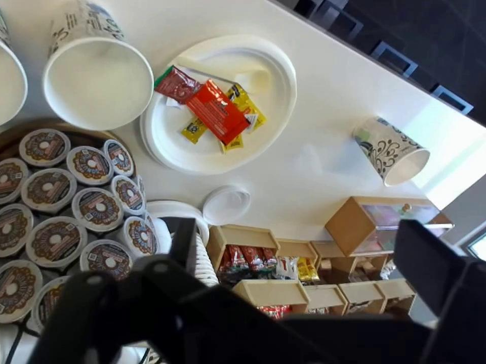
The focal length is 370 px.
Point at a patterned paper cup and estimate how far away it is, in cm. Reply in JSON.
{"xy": [398, 157], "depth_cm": 59.0}
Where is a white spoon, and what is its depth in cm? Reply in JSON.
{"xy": [253, 79], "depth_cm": 50.1}
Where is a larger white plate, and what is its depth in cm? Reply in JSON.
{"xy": [233, 52], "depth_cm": 45.5}
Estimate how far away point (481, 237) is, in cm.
263.5
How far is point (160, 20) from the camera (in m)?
0.40
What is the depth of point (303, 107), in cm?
58.2
